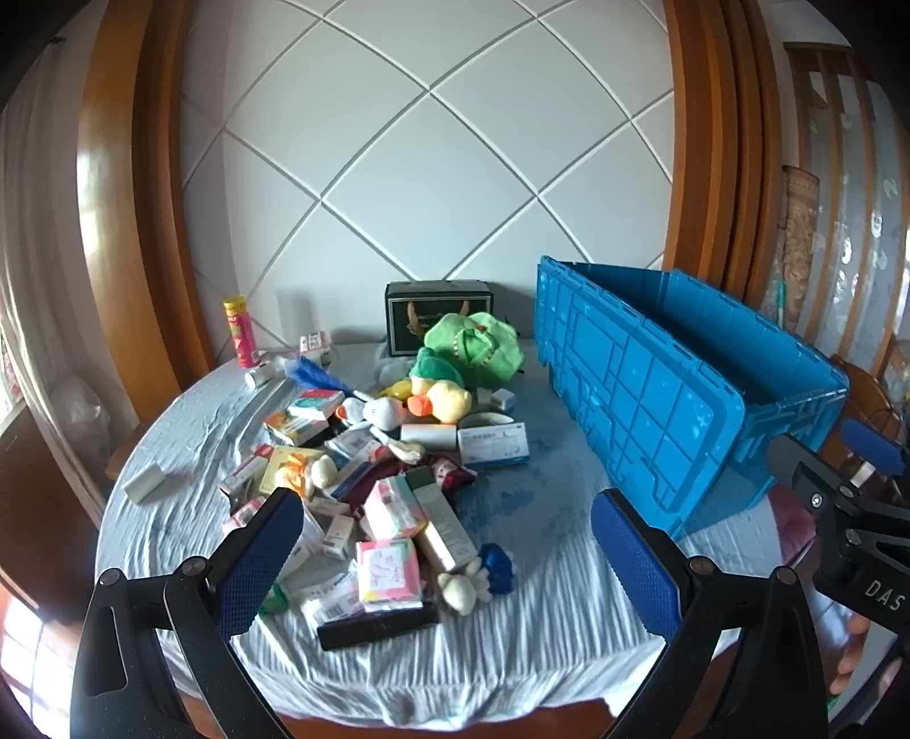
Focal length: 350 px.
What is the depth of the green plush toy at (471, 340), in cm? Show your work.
True size ≈ 20.4 cm
Opposite edges: (446, 315), (510, 378)
Size in pixels = √((510 − 446)² + (378 − 315)²) = 90 px
Depth = focal length × true size / size in pixels = 350 × 20.4 / 90 = 79.3 cm
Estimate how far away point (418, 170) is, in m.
0.782
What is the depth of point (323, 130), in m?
0.690
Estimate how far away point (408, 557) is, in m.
0.384
